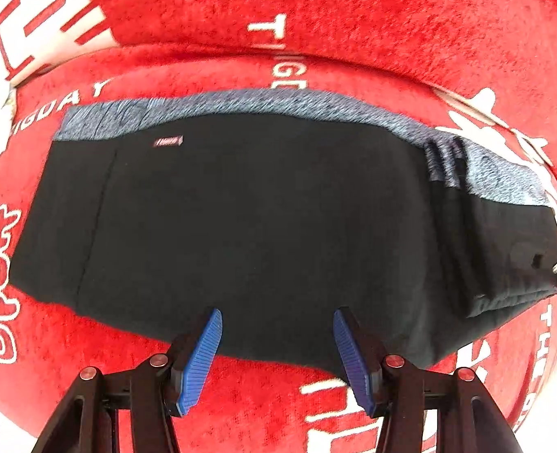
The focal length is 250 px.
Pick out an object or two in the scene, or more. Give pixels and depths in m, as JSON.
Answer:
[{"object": "grey-blue waistband", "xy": [234, 102], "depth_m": 0.177}, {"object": "red plush cloth", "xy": [259, 409], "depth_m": 0.143}]

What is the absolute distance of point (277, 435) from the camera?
0.458 feet

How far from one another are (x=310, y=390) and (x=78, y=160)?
0.894 feet

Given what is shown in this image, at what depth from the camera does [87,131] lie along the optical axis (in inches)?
6.98

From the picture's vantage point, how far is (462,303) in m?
0.15

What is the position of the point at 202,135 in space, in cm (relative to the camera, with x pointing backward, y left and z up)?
(-17.3, 5.6, 6.8)

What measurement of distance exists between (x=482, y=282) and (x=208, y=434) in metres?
0.24

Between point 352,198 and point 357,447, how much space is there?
7.89 inches

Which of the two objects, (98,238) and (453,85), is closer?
(98,238)

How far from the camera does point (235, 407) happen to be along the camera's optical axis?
143 mm

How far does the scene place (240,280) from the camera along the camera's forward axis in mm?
148

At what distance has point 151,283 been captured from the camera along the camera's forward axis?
0.15 meters

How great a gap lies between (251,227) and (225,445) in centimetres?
16.8

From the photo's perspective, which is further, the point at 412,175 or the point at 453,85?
the point at 453,85

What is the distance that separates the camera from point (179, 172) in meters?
0.17

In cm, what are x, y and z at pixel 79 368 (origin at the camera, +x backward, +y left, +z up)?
(-14.4, 17.8, -12.1)

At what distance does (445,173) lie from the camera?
167 mm

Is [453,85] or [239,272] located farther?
[453,85]
